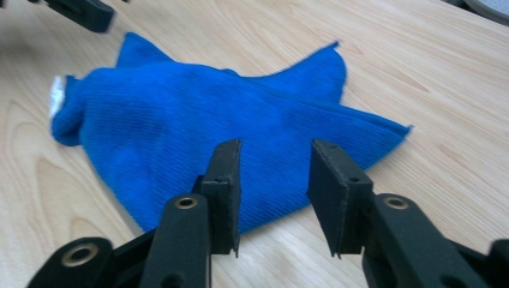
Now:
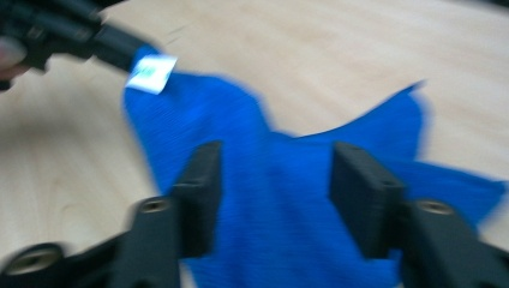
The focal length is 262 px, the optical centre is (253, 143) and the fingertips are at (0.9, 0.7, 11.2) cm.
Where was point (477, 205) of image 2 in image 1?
[386, 144]
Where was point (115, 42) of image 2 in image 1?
out of view
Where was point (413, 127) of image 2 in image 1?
[335, 75]
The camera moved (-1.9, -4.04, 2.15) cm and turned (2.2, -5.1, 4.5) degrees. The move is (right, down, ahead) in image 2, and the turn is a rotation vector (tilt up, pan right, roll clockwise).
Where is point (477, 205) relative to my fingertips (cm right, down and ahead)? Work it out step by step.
Match in image 1: (386, 144)
Lens distortion: small
Corrected for the turn = (386, 144) rotated by (-2.2, 5.1, -4.5) degrees = (417, 142)
Shift in y = 142 - 205 = -63 px
Pixels from centre = 142 - 143 = -1 px
Depth = (focal length · move down - pixels from centre · move ahead) / shift = (262 · (-4.04) - (-1) · 2.15) / (-63) = (-1058.48 - (-2.15)) / (-63) = -1056.33 / (-63) = 16.8 cm
Right of the camera = (x - centre x) · depth / focal length = (477 - 253) · 16.8 / 262 = 14.4 cm
Down from the camera = (y - centre y) · depth / focal length = (205 - 143) · 16.8 / 262 = 4.0 cm
From the fingertips = (right, down, depth) - fingertips = (14.4, 4.0, 16.8) - (0.9, 0.7, 11.2) = (13.5, 3.3, 5.6) cm
Would closing now pinch that exact spot? no
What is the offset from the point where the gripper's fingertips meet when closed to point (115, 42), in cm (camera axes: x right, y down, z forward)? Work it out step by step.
Match in image 1: out of view, so can't triangulate
Depth ≈ 16.8 cm
Right of the camera = (x - centre x) · depth / focal length = (115 - 253) · 16.8 / 262 = -8.8 cm
Down from the camera = (y - centre y) · depth / focal length = (42 - 143) · 16.8 / 262 = -6.5 cm
From the fingertips = (right, down, depth) - fingertips = (-8.8, -6.5, 16.8) - (0.9, 0.7, 11.2) = (-9.7, -7.2, 5.6) cm
Would closing now pinch that exact spot? no
